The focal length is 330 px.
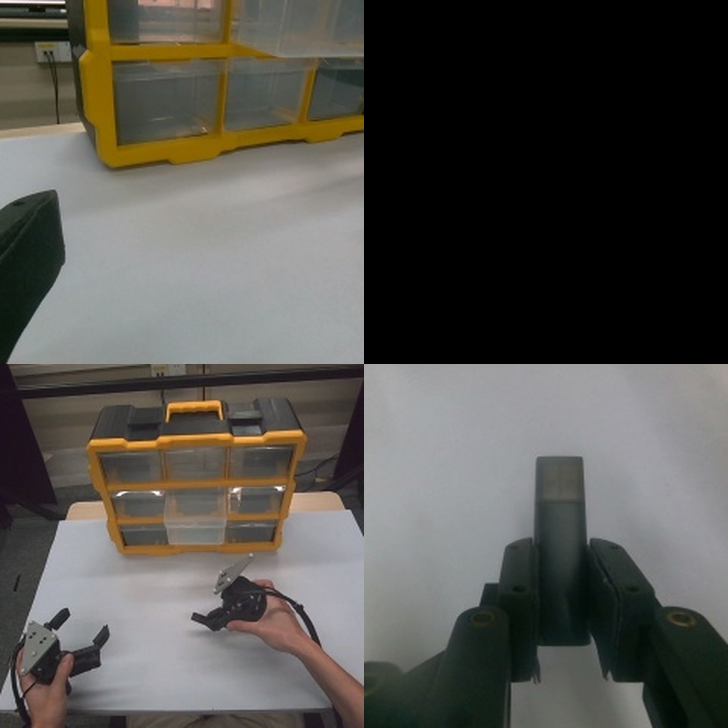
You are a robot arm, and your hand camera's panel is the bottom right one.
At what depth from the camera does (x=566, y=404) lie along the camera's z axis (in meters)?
0.184

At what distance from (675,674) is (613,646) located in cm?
1.9

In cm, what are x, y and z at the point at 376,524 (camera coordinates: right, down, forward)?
(-8.9, -1.2, 17.0)

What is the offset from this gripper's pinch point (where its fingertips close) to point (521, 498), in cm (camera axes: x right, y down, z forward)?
(-1.7, -3.1, 5.4)

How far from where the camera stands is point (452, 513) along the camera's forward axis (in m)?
0.167

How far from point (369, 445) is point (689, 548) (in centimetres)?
18.2

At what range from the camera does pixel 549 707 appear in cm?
13.2

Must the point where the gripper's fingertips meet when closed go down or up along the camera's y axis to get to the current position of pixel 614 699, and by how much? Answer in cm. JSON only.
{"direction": "down", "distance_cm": 5.4}

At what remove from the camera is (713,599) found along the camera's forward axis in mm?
139

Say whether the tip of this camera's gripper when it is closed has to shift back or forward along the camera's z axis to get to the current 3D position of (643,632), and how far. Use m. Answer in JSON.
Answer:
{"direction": "back", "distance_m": 0.038}

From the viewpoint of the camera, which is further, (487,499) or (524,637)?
(487,499)

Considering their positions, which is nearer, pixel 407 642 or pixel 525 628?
pixel 525 628

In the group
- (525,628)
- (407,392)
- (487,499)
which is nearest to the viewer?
(525,628)

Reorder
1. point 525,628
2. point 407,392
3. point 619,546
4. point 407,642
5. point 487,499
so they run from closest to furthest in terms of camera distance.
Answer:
point 525,628 < point 619,546 < point 407,642 < point 487,499 < point 407,392

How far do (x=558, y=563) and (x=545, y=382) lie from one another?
13.7cm

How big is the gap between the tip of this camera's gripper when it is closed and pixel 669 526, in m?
0.067

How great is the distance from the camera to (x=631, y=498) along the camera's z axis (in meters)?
0.160

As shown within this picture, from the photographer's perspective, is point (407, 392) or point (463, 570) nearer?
point (463, 570)

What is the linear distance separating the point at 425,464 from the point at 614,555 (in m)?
0.131

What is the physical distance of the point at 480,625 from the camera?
0.068 metres

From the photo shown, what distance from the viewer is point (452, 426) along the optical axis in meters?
0.188

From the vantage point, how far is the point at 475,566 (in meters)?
0.156

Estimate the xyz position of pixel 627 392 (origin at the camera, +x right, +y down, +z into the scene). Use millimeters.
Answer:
(44, -85, 182)

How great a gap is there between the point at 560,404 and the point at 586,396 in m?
0.015

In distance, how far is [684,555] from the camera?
0.147m

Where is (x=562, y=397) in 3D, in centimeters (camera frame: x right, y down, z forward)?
(0.9, -8.4, 18.6)
